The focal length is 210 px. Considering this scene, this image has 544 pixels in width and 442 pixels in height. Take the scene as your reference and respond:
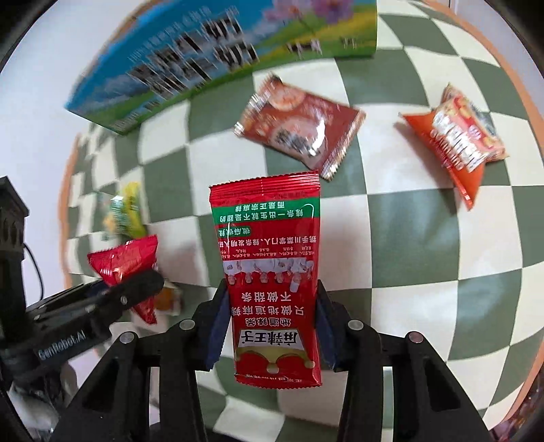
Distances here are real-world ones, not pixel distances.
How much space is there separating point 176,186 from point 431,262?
0.244m

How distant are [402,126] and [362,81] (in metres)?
0.052

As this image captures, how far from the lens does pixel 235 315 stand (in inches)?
4.01

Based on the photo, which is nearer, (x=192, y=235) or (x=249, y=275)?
(x=249, y=275)

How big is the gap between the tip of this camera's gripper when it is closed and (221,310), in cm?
4.6

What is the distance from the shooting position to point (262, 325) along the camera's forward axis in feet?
0.329

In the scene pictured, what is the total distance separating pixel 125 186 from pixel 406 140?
1.035 feet

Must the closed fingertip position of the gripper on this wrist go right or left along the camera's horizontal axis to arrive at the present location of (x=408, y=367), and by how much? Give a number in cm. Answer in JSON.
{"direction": "right", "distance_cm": 4.9}

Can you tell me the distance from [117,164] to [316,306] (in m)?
0.311

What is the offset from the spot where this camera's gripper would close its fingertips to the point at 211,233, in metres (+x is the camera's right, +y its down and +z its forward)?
(-0.054, -0.033, 0.058)

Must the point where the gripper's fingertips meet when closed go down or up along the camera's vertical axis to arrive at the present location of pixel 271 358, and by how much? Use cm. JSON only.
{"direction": "down", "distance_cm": 3.3}

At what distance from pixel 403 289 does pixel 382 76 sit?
0.181 metres

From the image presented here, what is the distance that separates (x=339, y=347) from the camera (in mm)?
65

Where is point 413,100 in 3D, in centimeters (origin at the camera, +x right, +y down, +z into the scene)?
(12.0, -10.8, 11.9)

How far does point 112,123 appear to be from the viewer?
0.668 ft

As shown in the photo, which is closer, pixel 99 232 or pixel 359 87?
pixel 359 87

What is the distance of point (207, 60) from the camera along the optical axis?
144 mm

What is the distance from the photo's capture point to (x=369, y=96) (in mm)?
133

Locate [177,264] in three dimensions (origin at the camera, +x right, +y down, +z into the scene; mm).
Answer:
(-97, 37, 204)

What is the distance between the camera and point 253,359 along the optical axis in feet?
0.324

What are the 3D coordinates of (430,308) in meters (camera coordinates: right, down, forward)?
(0.137, 0.068, 0.131)

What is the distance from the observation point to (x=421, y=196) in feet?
0.420

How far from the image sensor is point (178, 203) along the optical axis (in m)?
0.197

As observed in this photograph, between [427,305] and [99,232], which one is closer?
[427,305]

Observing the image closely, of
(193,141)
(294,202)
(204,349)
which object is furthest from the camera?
(193,141)

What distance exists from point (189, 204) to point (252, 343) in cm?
14.2

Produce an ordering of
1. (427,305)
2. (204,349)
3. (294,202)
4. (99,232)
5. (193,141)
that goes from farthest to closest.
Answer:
(99,232) → (193,141) → (427,305) → (294,202) → (204,349)
